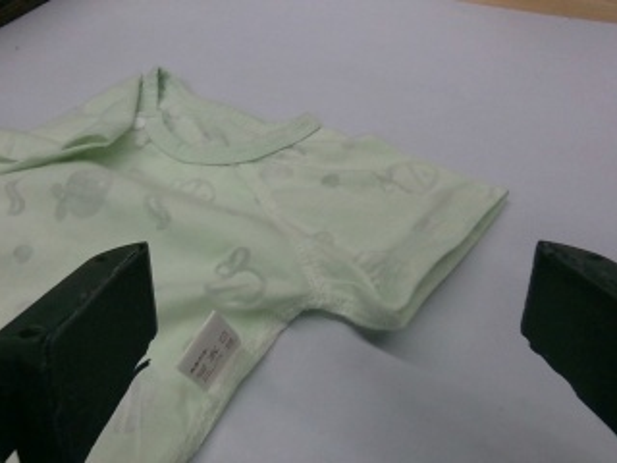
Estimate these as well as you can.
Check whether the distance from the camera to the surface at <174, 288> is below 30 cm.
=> yes
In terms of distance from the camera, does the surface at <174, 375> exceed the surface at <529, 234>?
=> no
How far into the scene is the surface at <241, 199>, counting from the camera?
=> Roughly 19.5 cm.
